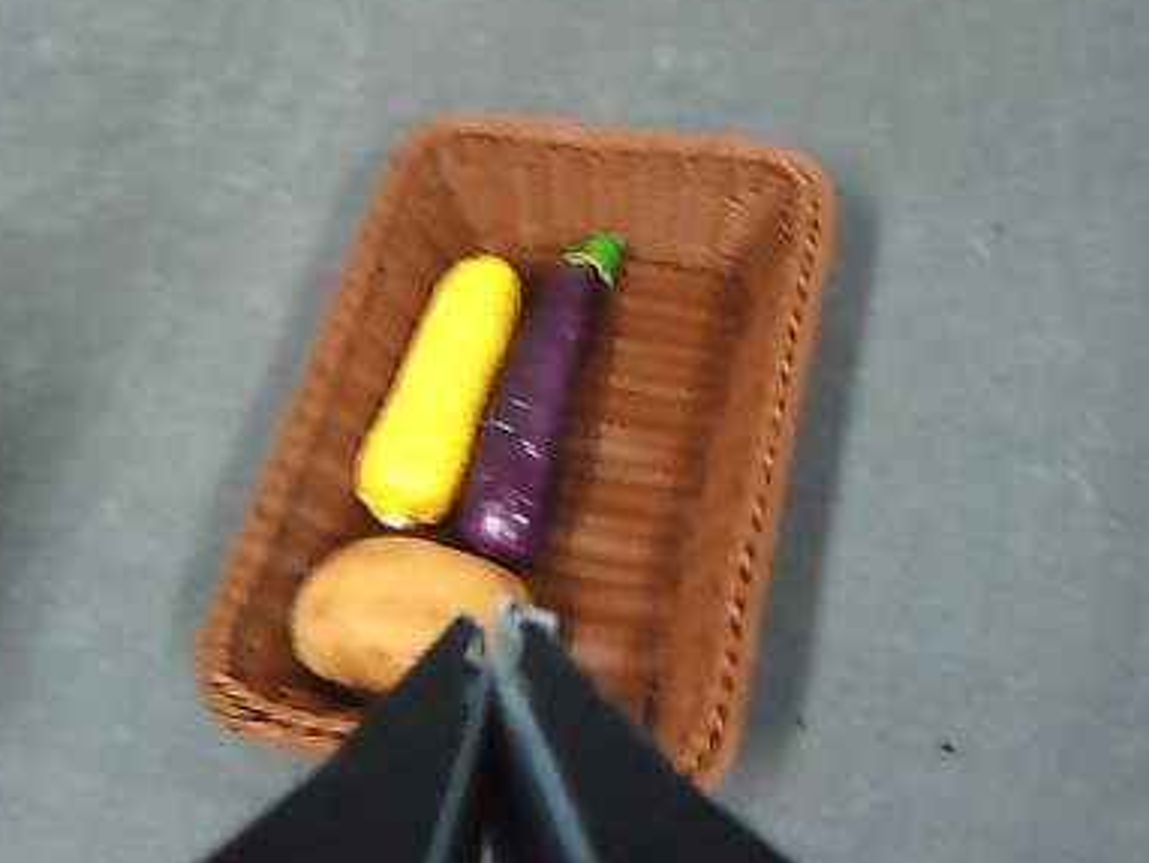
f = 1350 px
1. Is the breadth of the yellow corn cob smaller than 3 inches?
Yes.
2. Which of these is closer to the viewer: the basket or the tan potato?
The tan potato.
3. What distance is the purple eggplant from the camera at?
Approximately 20.8 inches.
